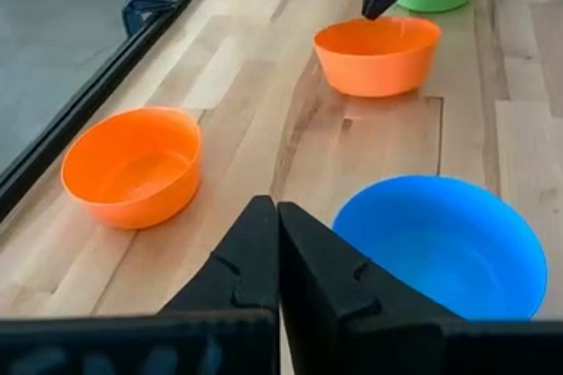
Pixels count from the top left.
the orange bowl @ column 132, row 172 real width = 115 mm
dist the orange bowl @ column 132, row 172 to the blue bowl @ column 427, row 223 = 258 mm
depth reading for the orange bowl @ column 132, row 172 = 442 mm
